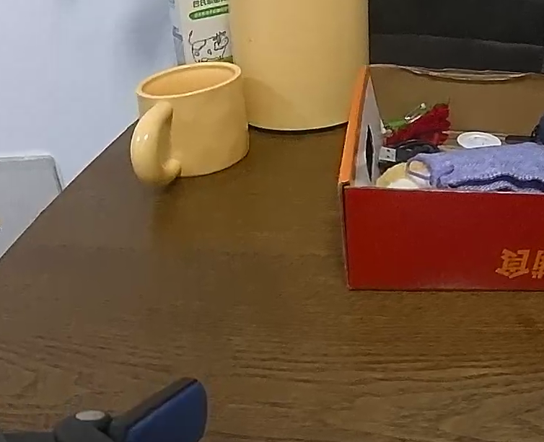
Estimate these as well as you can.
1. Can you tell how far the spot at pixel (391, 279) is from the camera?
It's roughly 31 centimetres from the lens.
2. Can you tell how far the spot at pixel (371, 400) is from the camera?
It's roughly 25 centimetres from the lens.
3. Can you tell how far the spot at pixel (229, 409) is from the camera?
It's roughly 26 centimetres from the lens.
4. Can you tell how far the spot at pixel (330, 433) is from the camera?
It's roughly 24 centimetres from the lens.
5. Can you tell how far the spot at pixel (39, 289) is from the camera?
It's roughly 37 centimetres from the lens.
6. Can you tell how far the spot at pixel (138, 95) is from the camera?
It's roughly 45 centimetres from the lens.
